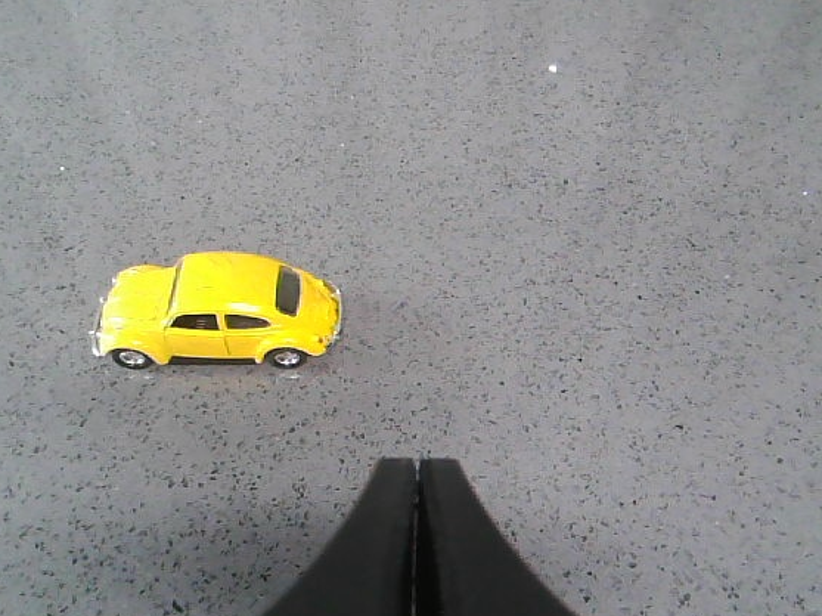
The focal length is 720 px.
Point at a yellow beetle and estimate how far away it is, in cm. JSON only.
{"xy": [219, 305], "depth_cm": 31.3}
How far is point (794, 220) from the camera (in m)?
0.40
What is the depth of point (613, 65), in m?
0.48
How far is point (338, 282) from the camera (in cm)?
36.8
